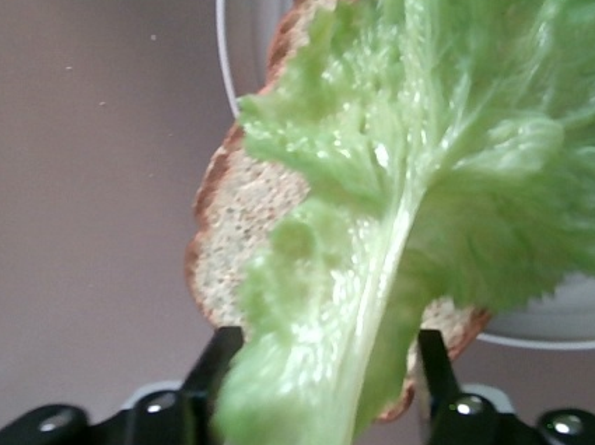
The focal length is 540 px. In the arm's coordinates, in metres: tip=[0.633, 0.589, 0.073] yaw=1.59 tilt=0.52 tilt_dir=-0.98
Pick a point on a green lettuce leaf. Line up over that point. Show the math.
Green lettuce leaf: pixel (483, 119)
Spot straight below the gripper: (331, 357)
Offset right in the picture ≈ 0.033 m
Offset up in the picture ≈ 0.070 m
Picture right, in the arm's axes = (cos(yaw), sin(yaw)) = (cos(1.59), sin(1.59)) = (-0.019, 1.000)
Picture up, in the arm's axes = (-sin(yaw), cos(yaw)) = (-1.000, -0.019)
Move = offset right × picture right + offset up × picture up = 0.033 × (-0.019, 1.000) + 0.070 × (-1.000, -0.019) = (-0.071, 0.032) m
New position = tip + move = (0.633, 0.589) + (-0.071, 0.032) = (0.562, 0.621) m
Length of the move = √((-0.071)² + 0.032²) = 0.078 m
Lined up before the move (within 0.02 m)? 0.078 ≥ 0.02, so no
